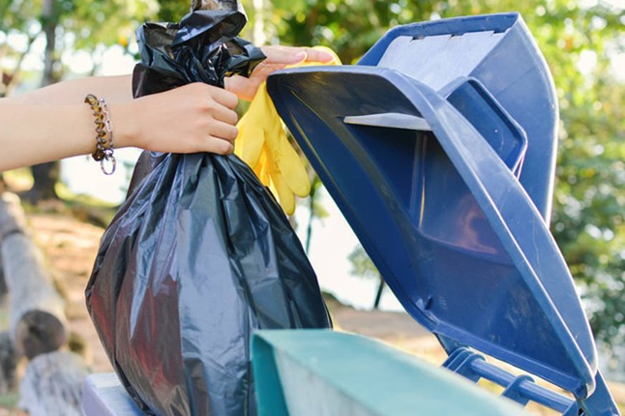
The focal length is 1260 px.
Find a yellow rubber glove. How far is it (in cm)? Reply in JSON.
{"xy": [273, 147], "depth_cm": 183.3}
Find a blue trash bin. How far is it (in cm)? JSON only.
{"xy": [459, 199], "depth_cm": 157.0}
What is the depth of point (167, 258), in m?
1.578
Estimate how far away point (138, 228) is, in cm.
166.9
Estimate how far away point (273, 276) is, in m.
1.591
